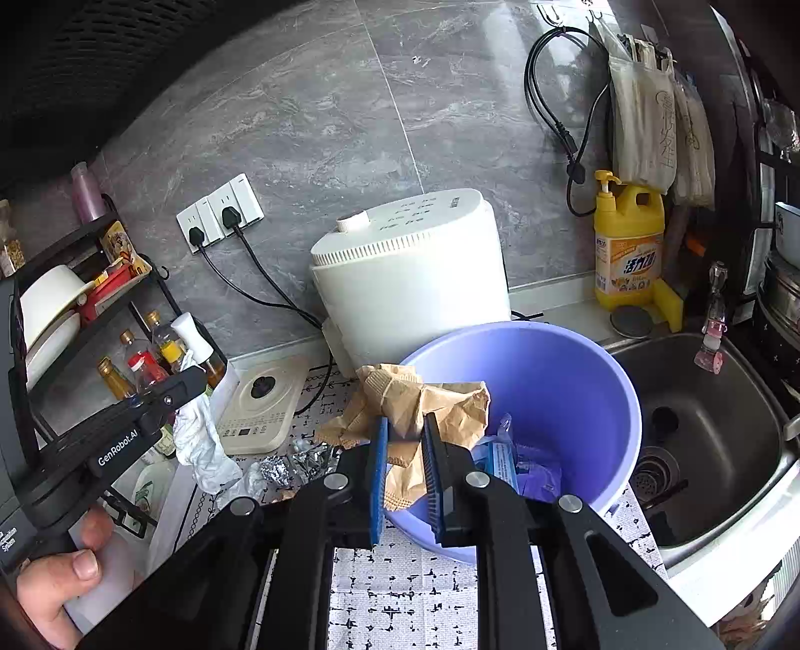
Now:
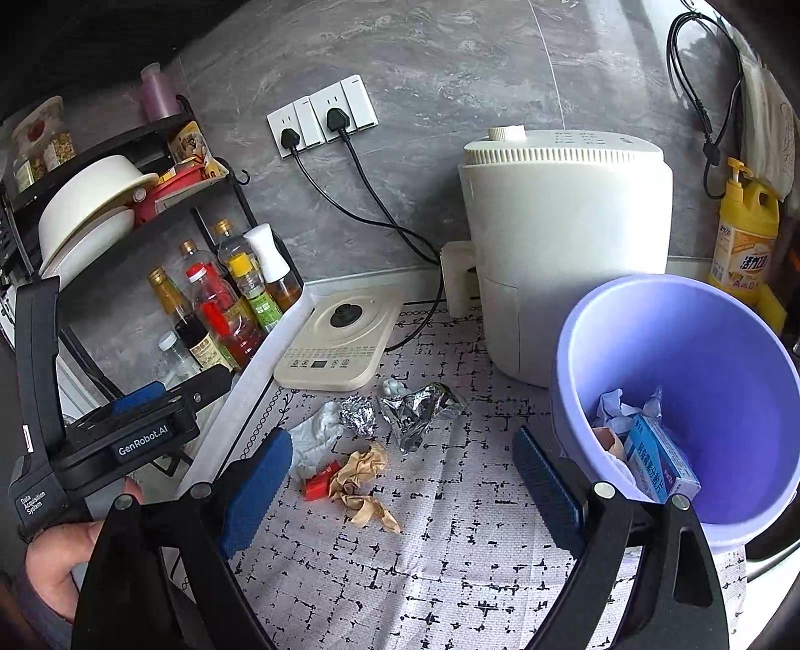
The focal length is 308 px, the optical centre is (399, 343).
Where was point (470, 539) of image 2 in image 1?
[370, 558]
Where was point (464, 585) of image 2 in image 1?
[370, 595]
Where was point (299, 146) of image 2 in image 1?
[204, 243]
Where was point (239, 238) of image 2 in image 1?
[168, 326]
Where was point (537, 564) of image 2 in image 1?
[426, 573]
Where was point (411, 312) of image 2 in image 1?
[317, 376]
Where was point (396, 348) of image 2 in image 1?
[304, 411]
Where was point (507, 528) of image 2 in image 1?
[398, 547]
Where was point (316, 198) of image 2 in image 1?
[225, 287]
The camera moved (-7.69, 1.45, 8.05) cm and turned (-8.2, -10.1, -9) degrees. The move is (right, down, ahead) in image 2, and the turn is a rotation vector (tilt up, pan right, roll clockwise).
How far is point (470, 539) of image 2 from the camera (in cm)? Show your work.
Same point in image 1: (370, 558)
Lens distortion: too large to triangulate
Depth by eye ≈ 22.8 cm
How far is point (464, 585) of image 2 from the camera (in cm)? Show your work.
Same point in image 1: (370, 595)
Lens distortion: too large to triangulate
Depth by eye ≈ 19.5 cm
